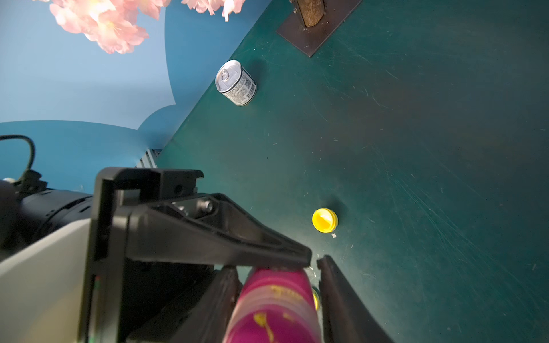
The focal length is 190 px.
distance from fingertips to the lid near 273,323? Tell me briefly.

From the fingertips, the distance to the lid near 273,323 comes to 26 millimetres.

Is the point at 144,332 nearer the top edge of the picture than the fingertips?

No.

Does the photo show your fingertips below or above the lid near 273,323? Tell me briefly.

In the photo, the fingertips are above the lid near 273,323.

